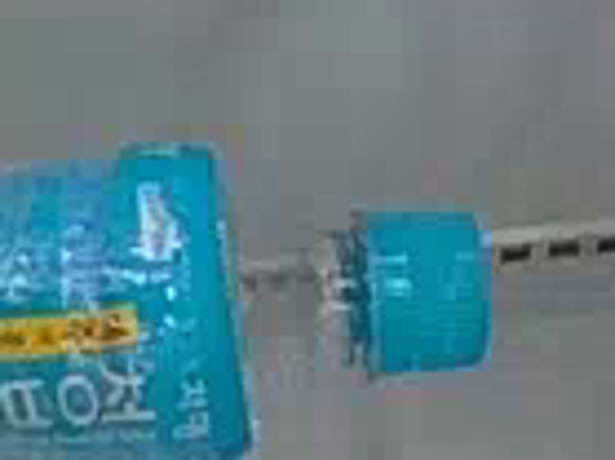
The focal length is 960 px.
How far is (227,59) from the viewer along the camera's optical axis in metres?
0.248

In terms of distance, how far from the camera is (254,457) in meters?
0.309

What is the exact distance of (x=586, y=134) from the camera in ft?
0.894

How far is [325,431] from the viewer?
311 millimetres

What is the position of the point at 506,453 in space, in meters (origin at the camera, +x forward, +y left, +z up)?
(0.303, -0.060, -0.070)

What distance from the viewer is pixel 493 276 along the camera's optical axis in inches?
12.33

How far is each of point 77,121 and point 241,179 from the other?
0.166 feet

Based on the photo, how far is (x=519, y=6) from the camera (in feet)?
0.782

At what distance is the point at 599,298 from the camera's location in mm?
316

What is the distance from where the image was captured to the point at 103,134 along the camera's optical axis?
0.876 feet

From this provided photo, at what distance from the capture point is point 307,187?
286 millimetres

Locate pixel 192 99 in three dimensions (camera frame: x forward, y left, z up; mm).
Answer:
(257, 31, 34)

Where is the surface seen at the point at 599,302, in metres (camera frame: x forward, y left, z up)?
(0.317, -0.090, -0.024)
